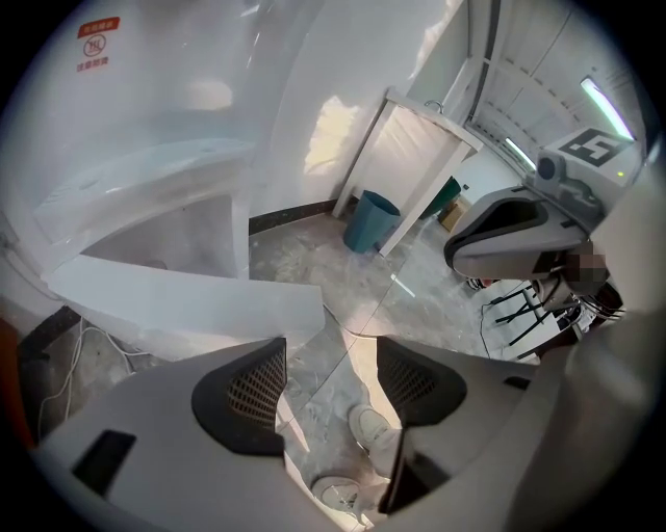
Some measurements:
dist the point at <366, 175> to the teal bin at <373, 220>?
33.3 centimeters

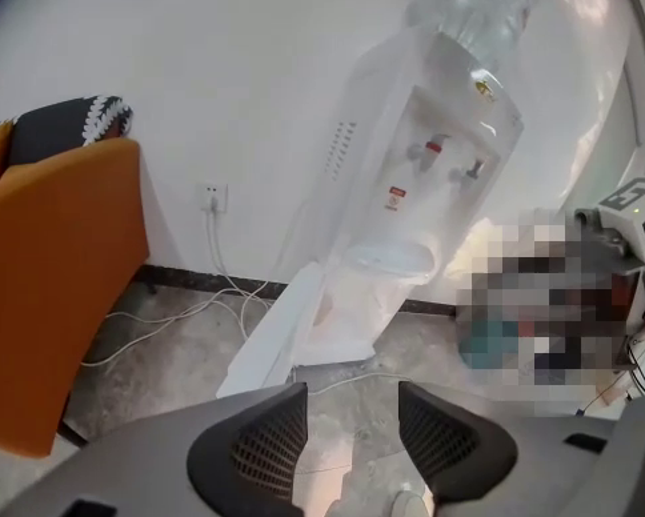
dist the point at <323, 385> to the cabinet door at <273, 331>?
44.6 centimeters

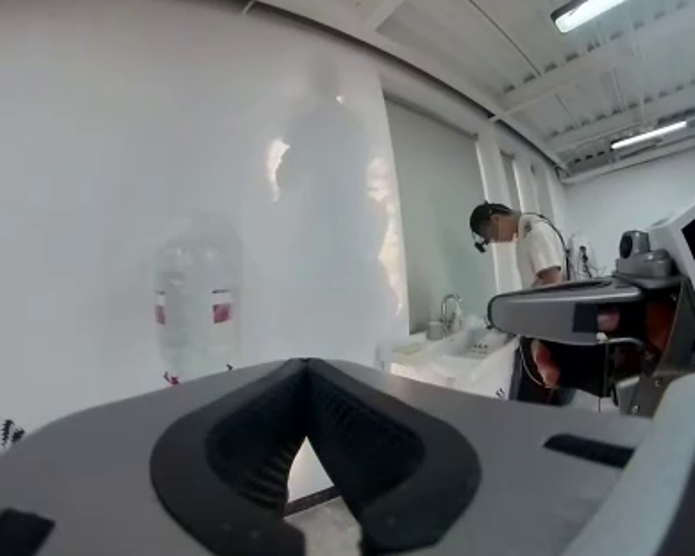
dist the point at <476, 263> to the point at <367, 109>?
161.0 centimeters

